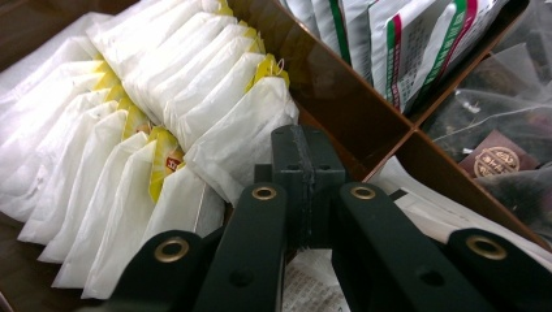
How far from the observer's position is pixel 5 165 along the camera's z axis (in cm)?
9.8

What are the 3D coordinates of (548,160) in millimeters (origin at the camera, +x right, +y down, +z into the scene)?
(98, 2, 101)

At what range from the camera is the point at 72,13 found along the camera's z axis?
0.362ft

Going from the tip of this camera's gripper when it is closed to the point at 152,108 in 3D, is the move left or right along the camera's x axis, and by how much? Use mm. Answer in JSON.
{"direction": "left", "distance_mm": 59}

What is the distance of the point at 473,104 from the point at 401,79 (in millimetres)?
30

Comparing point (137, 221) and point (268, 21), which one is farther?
point (268, 21)

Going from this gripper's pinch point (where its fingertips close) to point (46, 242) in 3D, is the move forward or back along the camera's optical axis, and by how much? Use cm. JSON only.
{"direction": "back", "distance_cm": 1.8}

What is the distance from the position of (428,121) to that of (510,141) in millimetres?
29

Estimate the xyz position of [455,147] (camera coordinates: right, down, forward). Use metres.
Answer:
(0.072, -0.004, 0.113)

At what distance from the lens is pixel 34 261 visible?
0.091 m

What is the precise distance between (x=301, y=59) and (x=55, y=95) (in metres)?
0.098

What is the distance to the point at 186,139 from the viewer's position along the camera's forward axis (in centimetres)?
11.0

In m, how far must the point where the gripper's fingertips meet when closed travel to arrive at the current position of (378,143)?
0.036

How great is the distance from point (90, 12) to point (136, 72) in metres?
0.033

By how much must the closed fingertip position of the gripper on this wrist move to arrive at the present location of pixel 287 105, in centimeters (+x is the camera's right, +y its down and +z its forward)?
(-0.5, -2.5, 2.0)

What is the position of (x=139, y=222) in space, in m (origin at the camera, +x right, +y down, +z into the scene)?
(-0.049, 0.024, 0.102)

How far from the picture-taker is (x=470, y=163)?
111 mm

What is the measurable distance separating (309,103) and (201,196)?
7.0 cm

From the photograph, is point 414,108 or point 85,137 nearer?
point 85,137

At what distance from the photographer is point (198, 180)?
0.112 m

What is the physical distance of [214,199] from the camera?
0.120 meters

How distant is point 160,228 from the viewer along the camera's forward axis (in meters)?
0.102

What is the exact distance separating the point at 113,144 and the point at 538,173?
0.154 m

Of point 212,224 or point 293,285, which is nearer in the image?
point 293,285

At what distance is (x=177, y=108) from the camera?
0.109 m
